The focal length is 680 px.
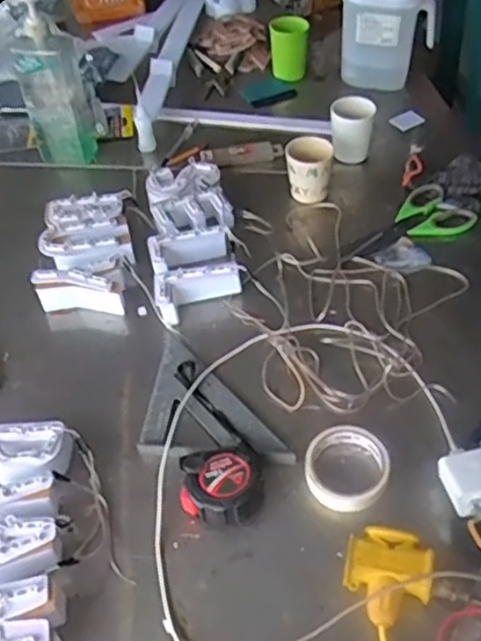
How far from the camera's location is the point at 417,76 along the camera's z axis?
1.339 metres

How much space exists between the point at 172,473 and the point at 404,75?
0.964 metres

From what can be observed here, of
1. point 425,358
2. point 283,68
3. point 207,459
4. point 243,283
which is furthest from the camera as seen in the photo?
point 283,68

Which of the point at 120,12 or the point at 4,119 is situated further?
the point at 120,12

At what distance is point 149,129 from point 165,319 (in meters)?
0.459

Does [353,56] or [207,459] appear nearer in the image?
[207,459]

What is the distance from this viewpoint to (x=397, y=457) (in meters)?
0.791

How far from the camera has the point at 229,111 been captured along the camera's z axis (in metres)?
1.317

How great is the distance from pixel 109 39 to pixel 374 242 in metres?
0.911

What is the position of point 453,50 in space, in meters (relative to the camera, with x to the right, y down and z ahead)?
(0.833, -1.057, 2.565)

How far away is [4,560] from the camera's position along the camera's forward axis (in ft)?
2.203

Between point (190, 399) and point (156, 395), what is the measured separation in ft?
0.143

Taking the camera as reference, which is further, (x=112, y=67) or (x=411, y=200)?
(x=112, y=67)

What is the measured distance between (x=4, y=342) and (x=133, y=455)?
0.864ft

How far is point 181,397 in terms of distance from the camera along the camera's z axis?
2.755 ft

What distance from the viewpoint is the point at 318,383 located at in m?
0.820

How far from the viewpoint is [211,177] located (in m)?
1.073

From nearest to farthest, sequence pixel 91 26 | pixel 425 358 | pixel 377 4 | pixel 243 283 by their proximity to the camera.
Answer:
pixel 425 358, pixel 243 283, pixel 377 4, pixel 91 26

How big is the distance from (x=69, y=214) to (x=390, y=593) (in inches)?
27.41

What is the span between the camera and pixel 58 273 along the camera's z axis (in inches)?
36.91

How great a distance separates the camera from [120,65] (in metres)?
1.424

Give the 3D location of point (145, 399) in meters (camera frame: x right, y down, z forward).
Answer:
(-0.115, 0.096, 0.840)

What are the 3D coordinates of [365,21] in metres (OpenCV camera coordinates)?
(0.246, -0.591, 1.301)
